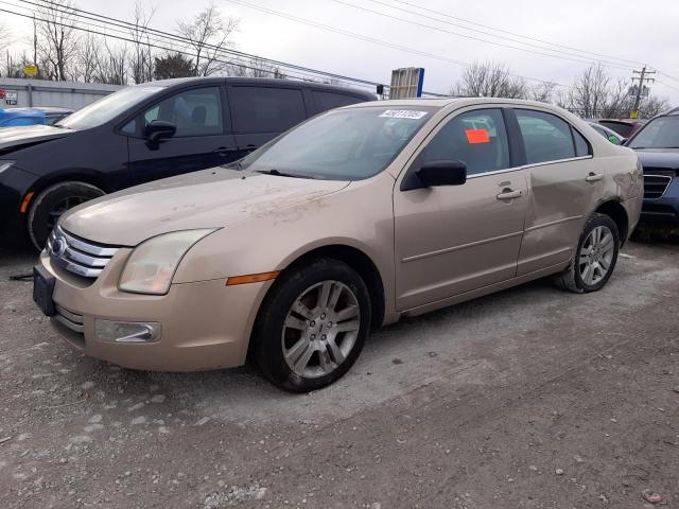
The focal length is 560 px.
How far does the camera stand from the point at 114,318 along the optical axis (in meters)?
2.57

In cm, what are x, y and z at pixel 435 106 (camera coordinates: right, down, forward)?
(64, -99, 375)

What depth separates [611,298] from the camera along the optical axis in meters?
4.72

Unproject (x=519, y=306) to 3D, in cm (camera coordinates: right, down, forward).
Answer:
(143, 42, 445)

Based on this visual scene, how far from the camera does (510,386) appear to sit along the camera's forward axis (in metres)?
3.14

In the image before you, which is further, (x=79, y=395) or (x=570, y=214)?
(x=570, y=214)

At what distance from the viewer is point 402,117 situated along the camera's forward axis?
3732mm

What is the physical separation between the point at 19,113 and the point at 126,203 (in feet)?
32.1

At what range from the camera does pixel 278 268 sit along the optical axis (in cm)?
271

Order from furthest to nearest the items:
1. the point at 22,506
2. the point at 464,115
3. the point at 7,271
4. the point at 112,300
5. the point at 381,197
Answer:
1. the point at 7,271
2. the point at 464,115
3. the point at 381,197
4. the point at 112,300
5. the point at 22,506

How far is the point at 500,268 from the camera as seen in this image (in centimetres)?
390

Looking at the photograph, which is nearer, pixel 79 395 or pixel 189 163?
pixel 79 395

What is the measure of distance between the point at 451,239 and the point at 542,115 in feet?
5.27

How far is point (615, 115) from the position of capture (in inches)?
2330

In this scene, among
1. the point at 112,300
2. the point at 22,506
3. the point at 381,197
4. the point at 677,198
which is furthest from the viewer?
the point at 677,198

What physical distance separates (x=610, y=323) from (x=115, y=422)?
3.39 metres

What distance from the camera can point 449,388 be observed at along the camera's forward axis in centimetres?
311

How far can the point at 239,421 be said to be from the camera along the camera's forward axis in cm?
275

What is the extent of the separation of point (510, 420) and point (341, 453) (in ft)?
2.91

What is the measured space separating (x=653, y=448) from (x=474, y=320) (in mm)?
1656

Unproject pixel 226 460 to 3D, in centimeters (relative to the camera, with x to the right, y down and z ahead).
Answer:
(-49, 90, 245)

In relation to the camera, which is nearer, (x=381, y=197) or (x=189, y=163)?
(x=381, y=197)

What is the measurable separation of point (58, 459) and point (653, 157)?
23.0ft
